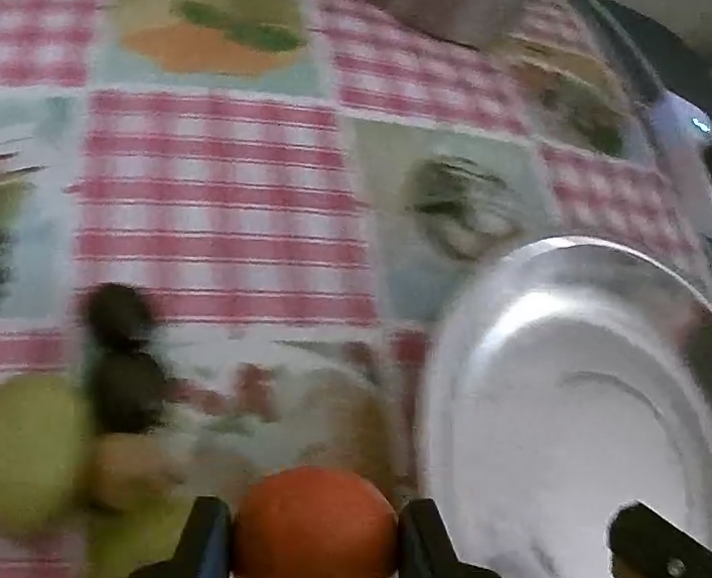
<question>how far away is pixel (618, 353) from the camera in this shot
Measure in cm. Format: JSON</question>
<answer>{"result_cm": 30.0}</answer>
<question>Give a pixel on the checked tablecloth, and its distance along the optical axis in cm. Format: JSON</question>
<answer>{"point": [196, 207], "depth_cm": 25.2}</answer>
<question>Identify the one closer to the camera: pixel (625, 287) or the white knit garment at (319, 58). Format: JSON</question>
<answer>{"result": null}</answer>
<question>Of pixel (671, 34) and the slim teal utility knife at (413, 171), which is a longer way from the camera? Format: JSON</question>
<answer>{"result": null}</answer>
